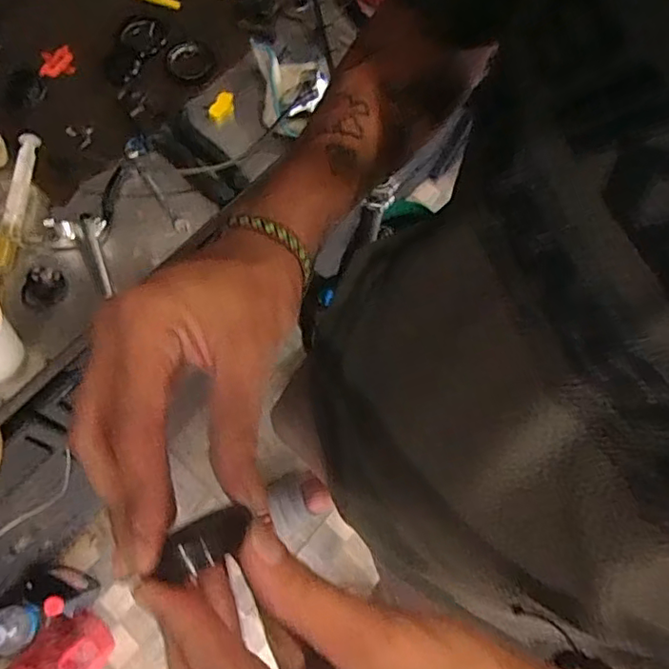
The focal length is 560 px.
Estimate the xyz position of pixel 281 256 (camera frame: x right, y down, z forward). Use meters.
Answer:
(-0.027, -0.037, 0.260)

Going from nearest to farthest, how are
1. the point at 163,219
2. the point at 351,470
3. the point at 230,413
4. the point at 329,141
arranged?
the point at 230,413, the point at 329,141, the point at 351,470, the point at 163,219

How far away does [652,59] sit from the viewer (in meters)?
0.183

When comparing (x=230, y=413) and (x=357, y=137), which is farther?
(x=357, y=137)

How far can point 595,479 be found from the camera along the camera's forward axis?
0.778ft

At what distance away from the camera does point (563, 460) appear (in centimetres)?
24.5

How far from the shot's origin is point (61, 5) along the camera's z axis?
2.098 ft

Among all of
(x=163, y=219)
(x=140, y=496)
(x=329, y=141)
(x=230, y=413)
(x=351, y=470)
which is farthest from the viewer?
(x=163, y=219)

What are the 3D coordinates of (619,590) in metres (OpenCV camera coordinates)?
(0.114, 0.104, 0.253)

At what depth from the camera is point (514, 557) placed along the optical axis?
29.5 cm

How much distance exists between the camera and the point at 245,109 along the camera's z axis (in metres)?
0.650

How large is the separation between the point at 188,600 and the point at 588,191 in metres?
0.199

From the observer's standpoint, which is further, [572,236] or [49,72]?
[49,72]

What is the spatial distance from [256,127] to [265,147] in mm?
47

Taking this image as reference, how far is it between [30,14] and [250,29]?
263mm

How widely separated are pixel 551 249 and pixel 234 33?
1.984ft

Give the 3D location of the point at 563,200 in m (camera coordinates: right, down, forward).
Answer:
(0.079, -0.048, 0.210)

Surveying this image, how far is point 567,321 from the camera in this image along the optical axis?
0.218 metres

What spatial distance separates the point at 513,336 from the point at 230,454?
125 millimetres

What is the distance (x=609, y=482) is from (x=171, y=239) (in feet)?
1.548

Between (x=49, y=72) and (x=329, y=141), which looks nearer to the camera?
(x=329, y=141)

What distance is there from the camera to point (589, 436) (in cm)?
23.4

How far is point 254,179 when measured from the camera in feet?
2.006
